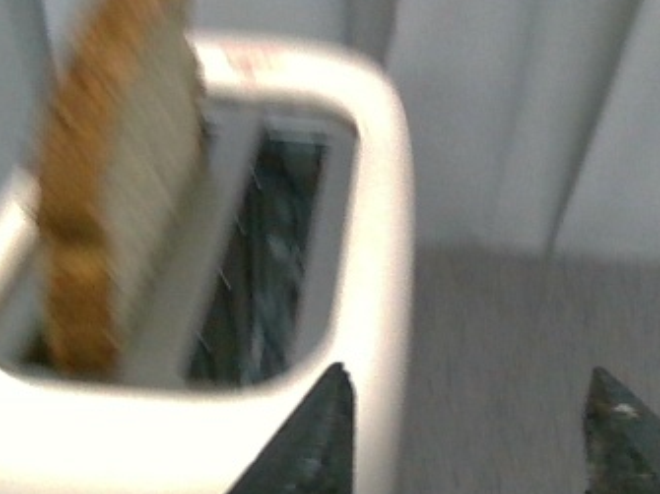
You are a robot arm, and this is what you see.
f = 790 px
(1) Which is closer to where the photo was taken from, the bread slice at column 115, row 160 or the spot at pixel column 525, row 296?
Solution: The bread slice at column 115, row 160
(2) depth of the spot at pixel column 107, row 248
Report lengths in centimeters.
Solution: 17.5 centimeters
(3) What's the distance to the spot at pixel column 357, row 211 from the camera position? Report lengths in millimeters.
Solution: 242 millimeters
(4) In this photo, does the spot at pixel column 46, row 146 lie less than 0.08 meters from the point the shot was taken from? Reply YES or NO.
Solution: NO
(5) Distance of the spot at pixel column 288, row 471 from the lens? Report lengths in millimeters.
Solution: 79 millimeters
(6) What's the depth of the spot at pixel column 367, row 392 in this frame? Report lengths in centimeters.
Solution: 19.1 centimeters
